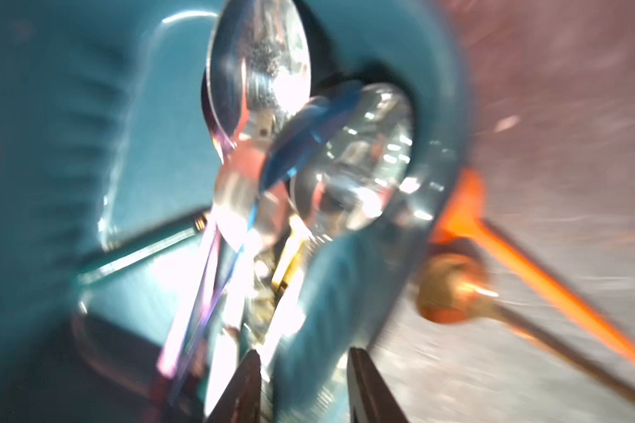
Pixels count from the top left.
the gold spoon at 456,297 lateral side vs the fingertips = right
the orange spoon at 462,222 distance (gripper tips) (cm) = 11.0
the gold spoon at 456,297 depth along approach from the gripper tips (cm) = 4.5
